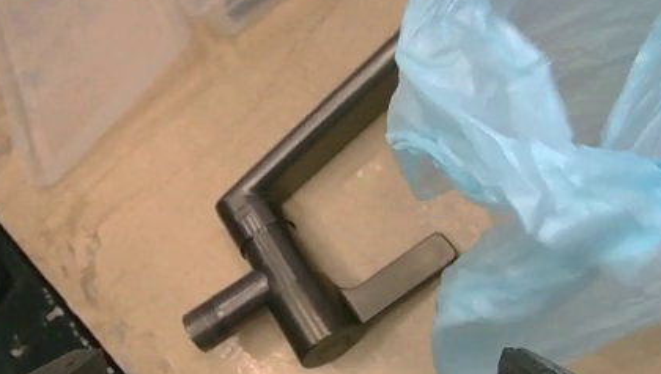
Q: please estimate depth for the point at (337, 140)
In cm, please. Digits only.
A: 31.1
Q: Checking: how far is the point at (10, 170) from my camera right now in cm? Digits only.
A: 41.5
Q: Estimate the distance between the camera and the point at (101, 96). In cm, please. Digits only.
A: 39.6
